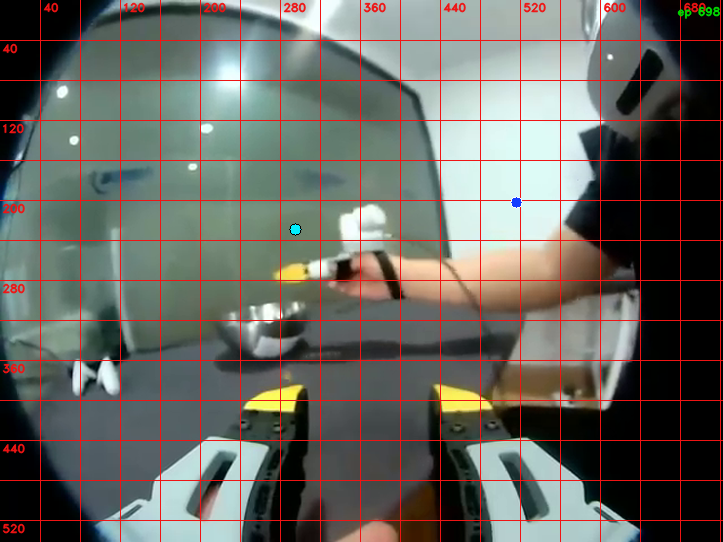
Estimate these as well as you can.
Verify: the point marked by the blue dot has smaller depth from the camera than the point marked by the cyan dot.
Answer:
no
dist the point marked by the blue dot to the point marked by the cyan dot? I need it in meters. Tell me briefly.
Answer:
1.34m or so.
